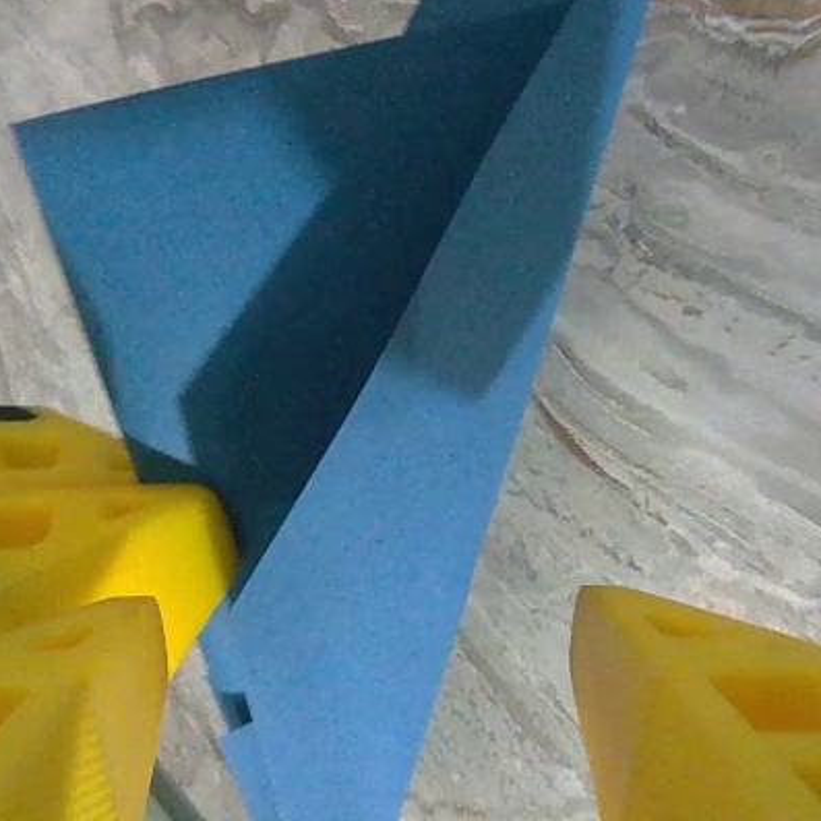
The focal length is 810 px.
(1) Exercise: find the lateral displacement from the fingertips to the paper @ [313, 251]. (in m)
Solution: left 0.007
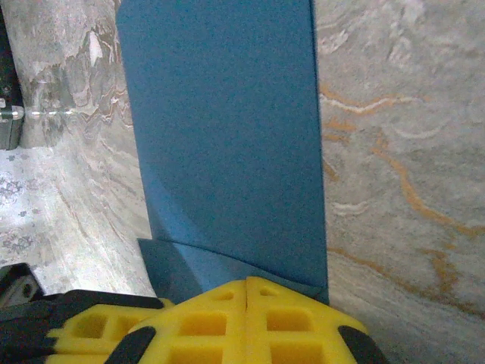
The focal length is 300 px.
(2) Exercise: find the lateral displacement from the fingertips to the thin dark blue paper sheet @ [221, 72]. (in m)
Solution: left 0.008
